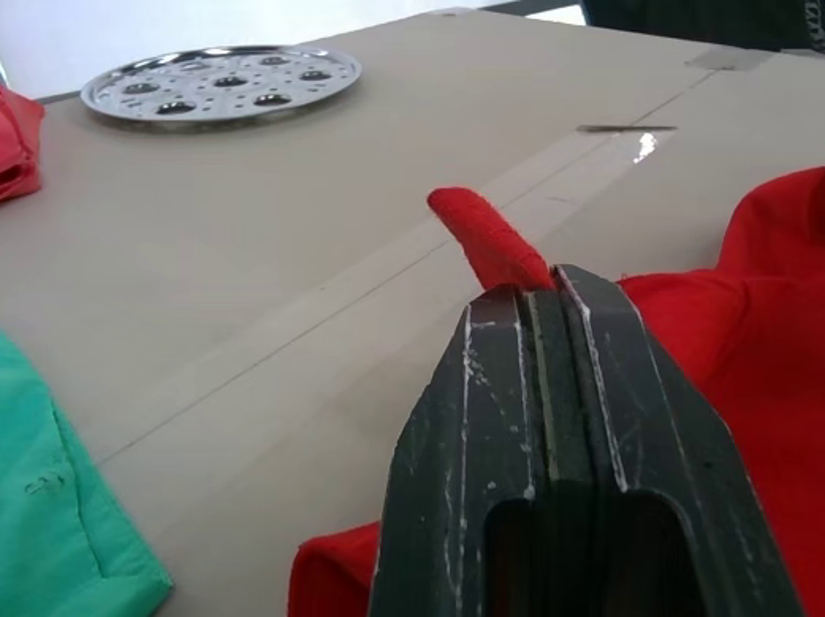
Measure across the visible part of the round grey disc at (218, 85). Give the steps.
True span: about 21.5 cm
Opposite edges: (85, 104), (360, 65)
Apparent span = sqrt((360 - 85)^2 + (104 - 65)^2) = 278 px
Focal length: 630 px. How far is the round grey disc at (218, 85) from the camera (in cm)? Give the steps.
Distance = focal length * true span / apparent span = 630 * 21.5 / 278 = 48.7 cm
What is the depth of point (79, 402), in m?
0.21
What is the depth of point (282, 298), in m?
0.26
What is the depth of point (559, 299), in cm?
8.1
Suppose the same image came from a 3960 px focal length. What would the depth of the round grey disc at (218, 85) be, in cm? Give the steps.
Distance = focal length * true span / apparent span = 3960 * 21.5 / 278 = 306.3 cm
